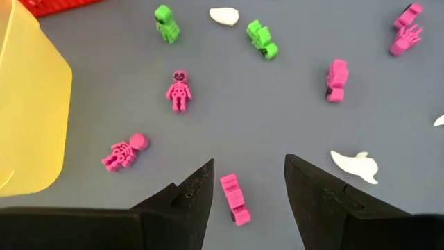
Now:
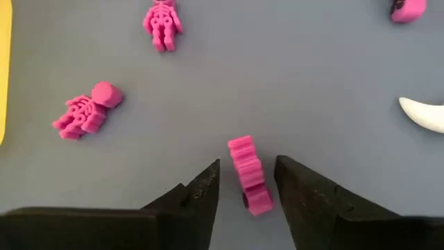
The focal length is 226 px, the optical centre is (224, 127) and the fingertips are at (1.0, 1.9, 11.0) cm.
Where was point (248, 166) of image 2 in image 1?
[234, 193]
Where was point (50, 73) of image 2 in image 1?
[98, 124]
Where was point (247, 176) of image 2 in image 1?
[233, 200]
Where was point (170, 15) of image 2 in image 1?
[184, 90]
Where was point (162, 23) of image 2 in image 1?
[179, 95]
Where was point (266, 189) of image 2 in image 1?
[246, 209]
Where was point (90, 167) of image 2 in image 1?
[124, 192]
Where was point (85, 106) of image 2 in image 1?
[125, 149]
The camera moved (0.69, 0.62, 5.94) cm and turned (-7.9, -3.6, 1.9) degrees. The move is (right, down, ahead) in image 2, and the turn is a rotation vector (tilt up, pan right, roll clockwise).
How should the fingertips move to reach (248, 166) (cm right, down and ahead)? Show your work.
In image 1: (234, 193)
Lens distortion: small
Without the rotation = (234, 193) rotated by (7.9, 3.6, -1.9) degrees = (249, 160)
Parallax in y = 160 - 166 = -6 px, too small to triangulate
Estimated depth ~ 9.7 cm
Right of the camera = (x - centre x) * depth / focal length = (248 - 224) * 9.7 / 226 = 1.0 cm
Down from the camera = (y - centre y) * depth / focal length = (166 - 127) * 9.7 / 226 = 1.7 cm
Offset = (right, down, depth) - fingertips = (1.0, 1.7, 9.7) - (1.0, 1.9, 11.0) = (0.0, -0.2, -1.3) cm
Would closing now pinch that exact spot? yes
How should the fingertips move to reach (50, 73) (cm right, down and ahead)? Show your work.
In image 1: (98, 124)
Lens distortion: small
Without the rotation = (98, 124) rotated by (7.9, 3.6, -1.9) degrees = (114, 97)
Parallax in x = 114 - 50 = 64 px
Pixels from centre = 114 - 224 = -110 px
Depth = (focal length * move right - pixels from centre * move ahead) / parallax = (226 * 0.69 - (-110) * 5.94) / 64 = (155.94 - (-653.4)) / 64 = 809.34 / 64 = 12.6 cm
Right of the camera = (x - centre x) * depth / focal length = (50 - 224) * 12.6 / 226 = -9.7 cm
Down from the camera = (y - centre y) * depth / focal length = (73 - 127) * 12.6 / 226 = -3.0 cm
Offset = (right, down, depth) - fingertips = (-9.7, -3.0, 12.6) - (1.0, 1.9, 11.0) = (-10.7, -4.9, 1.6) cm
Would closing now pinch that exact spot? no
